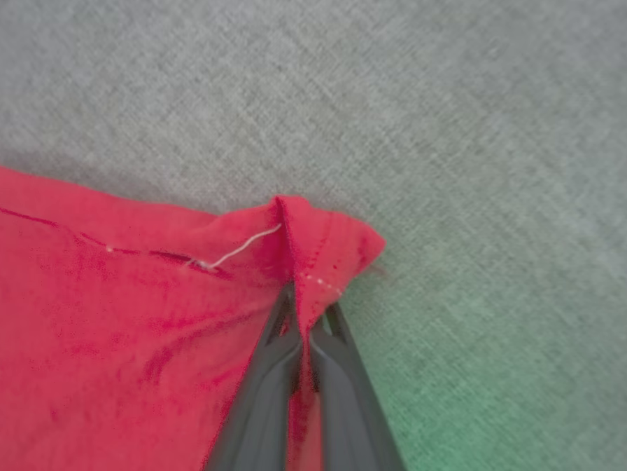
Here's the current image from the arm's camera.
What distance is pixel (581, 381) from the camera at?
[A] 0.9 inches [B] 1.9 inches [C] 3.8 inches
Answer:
C
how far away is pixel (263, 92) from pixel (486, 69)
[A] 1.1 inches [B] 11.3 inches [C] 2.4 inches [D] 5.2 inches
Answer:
C
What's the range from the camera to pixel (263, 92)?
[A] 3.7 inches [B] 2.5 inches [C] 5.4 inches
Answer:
A
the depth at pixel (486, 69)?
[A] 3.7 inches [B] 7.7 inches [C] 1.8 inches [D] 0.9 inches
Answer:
A
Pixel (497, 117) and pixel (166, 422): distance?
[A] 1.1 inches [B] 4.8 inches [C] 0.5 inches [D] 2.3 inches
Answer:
B
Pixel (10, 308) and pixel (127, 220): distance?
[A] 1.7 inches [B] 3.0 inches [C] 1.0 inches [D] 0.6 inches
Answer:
A
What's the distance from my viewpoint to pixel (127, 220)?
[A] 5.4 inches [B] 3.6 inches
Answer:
B
